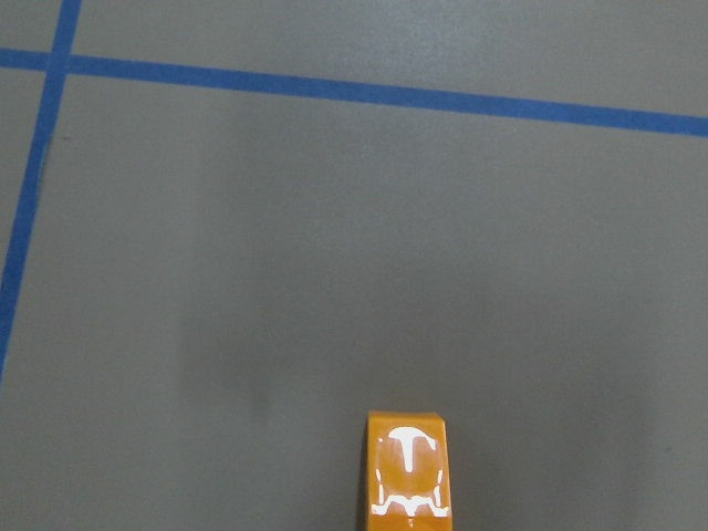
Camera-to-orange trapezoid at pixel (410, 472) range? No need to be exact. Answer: ~197 mm.
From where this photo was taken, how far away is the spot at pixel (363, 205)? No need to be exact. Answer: ~242 mm.
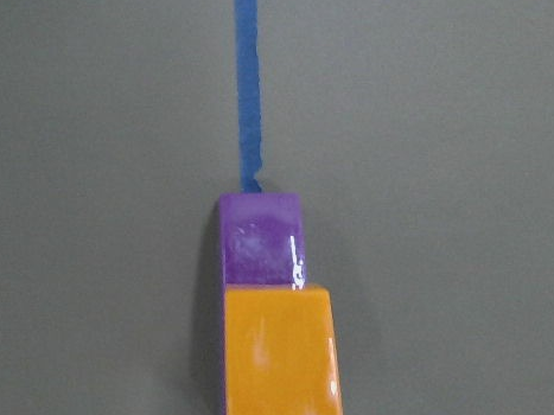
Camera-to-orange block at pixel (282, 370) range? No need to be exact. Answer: ~153 mm.
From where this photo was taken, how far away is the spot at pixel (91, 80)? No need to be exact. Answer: ~226 mm.
